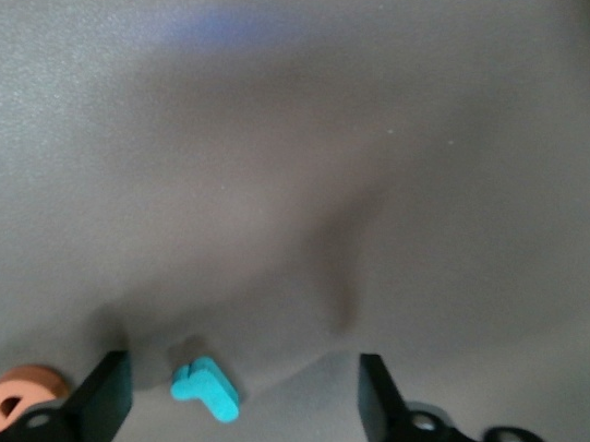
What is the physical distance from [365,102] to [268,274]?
2.57 inches

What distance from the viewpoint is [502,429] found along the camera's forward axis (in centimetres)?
10.5

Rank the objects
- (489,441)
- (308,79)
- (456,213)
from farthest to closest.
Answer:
(456,213) > (308,79) > (489,441)

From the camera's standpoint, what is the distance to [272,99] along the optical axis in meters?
0.13

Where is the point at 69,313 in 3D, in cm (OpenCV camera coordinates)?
(-7.7, 3.2, 14.0)

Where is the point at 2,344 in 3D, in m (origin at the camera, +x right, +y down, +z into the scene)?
(-0.100, 0.042, 0.140)

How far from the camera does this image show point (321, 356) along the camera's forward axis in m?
0.16

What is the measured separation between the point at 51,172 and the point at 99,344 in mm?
62

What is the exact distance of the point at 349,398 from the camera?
0.17m

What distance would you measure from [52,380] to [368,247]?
0.12 m

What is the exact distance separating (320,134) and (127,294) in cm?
8.3

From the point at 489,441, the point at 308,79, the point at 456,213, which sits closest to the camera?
the point at 489,441

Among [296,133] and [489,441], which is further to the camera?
[296,133]

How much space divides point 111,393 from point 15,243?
5.7 cm

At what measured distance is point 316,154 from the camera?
135 mm

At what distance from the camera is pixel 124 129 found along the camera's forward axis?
12.4cm

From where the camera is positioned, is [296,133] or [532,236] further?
[532,236]

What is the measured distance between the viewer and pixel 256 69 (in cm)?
12.4

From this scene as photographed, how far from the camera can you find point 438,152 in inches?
5.54

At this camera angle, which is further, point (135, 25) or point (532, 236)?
point (532, 236)

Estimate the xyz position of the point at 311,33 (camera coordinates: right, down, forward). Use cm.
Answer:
(0.5, -5.5, 12.3)

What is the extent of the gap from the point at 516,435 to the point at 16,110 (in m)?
0.16

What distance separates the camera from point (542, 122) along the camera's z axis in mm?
143
